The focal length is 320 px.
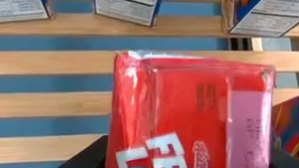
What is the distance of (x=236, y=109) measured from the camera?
78 millimetres

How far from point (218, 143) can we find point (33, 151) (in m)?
0.154

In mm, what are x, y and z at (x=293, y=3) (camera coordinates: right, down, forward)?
(82, -46, 185)

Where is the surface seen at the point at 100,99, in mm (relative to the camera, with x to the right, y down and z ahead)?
(-32, 10, 209)

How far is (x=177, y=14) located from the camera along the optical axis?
9.34 inches

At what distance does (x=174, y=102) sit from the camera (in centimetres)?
7.7

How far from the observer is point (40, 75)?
8.31 inches

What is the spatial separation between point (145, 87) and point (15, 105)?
0.149m

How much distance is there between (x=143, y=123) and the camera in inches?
2.99

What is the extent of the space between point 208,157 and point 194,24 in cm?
16.9

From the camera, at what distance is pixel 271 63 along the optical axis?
23.6 centimetres

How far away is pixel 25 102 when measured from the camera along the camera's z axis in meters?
0.202

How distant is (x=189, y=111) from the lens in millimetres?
77

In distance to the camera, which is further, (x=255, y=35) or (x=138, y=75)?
(x=255, y=35)

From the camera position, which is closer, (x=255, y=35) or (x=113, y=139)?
(x=113, y=139)

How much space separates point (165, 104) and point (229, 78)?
1.7 centimetres

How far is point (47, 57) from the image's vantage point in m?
0.210

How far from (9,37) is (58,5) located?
0.039 metres

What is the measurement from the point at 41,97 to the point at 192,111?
14.9 centimetres

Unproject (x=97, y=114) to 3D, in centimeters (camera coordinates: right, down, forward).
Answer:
(-3.4, 2.0, 20.9)
